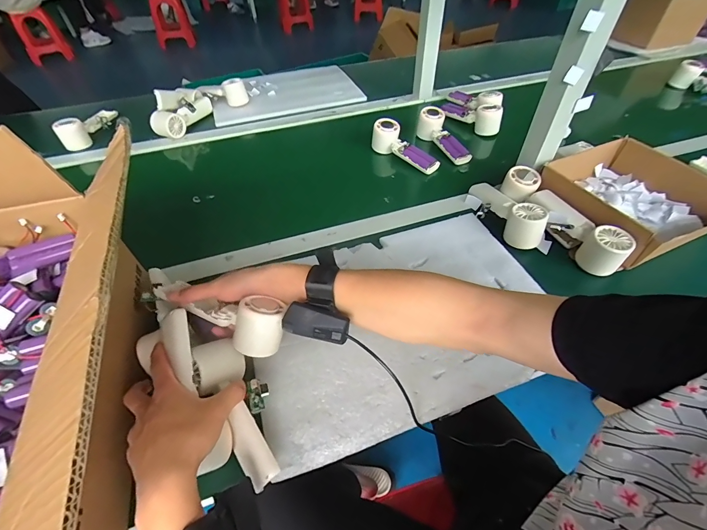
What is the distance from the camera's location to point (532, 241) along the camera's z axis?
20.83 inches

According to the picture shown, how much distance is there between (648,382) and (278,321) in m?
0.32

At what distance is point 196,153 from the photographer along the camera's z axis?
0.88 meters

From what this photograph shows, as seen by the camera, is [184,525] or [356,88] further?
[356,88]

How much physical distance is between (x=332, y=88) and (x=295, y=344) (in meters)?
0.80

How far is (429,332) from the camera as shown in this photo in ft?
1.15

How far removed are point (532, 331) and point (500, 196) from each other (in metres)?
0.38

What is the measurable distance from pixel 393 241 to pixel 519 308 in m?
0.27

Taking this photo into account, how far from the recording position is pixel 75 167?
30.51 inches

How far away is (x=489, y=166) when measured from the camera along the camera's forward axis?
73.1 centimetres

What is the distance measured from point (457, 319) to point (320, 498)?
37.1 cm

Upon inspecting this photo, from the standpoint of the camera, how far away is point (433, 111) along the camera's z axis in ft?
2.52

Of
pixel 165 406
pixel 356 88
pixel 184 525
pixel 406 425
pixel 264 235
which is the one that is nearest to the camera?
pixel 184 525

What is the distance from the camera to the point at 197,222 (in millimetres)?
991

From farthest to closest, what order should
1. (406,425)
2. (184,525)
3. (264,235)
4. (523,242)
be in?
(264,235)
(523,242)
(406,425)
(184,525)

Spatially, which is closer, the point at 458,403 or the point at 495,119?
the point at 458,403

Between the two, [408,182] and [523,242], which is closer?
[523,242]

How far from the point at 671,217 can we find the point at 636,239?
16.8 cm

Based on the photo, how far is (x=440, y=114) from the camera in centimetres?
75.9

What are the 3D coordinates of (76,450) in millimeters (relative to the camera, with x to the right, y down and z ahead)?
(-136, 91, 167)

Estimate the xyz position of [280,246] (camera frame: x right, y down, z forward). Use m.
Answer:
(-0.122, -0.031, 0.565)

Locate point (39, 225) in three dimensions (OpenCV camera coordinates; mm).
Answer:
(-382, -48, 413)

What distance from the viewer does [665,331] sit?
0.737 feet
